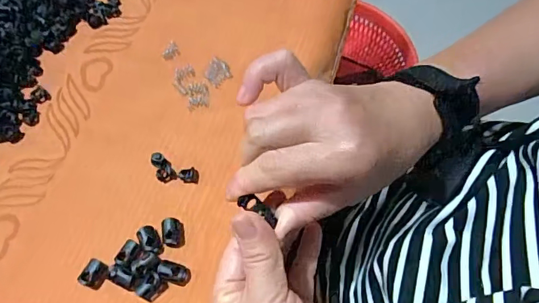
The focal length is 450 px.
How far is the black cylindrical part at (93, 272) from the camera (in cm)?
32.9
